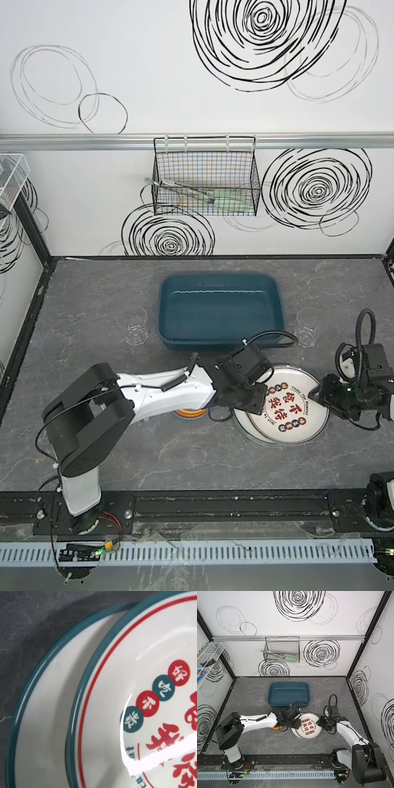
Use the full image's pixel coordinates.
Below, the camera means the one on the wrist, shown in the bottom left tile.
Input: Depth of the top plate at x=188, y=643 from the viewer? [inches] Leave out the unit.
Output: 4.5
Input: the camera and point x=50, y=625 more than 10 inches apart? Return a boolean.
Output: false
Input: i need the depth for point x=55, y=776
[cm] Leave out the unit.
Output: 10.5
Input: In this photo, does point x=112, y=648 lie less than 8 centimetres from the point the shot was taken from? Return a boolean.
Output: false
